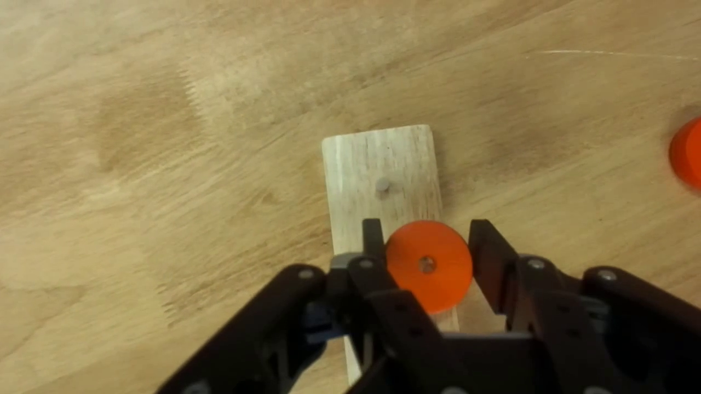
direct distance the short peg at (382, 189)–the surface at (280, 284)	0.091 m
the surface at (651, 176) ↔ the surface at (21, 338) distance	0.328 m
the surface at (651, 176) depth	0.201 m
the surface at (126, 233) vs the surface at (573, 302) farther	the surface at (126, 233)
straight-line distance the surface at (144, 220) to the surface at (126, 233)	0.012 m
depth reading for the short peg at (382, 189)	0.192 m
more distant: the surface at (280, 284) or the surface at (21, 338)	the surface at (21, 338)
